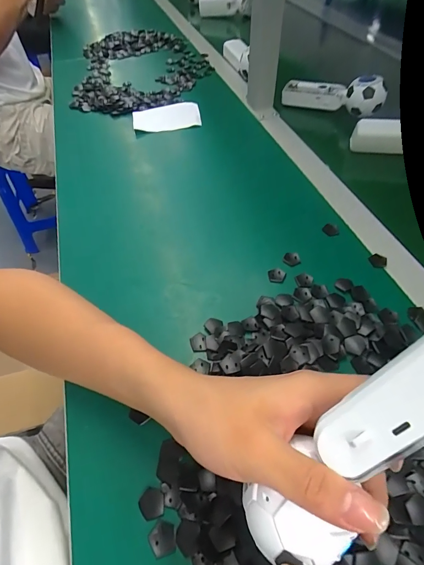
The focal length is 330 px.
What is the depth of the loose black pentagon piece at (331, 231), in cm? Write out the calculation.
Edges: (322, 230), (338, 230)
Real size ≈ 2.1 cm
Size in the image = 338 - 322 = 16 px
Depth = focal length * real size / size in the image = 330 * 2.1 / 16 = 43.3 cm
